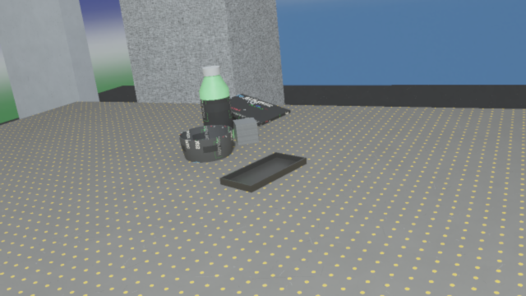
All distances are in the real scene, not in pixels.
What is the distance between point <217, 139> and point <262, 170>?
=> about 10.0 centimetres
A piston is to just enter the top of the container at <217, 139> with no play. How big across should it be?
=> about 8.4 centimetres
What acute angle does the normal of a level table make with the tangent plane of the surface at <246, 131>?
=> about 0°
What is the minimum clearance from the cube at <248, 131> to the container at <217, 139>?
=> about 1.5 centimetres
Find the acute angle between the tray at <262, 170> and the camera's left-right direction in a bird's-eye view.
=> about 49°
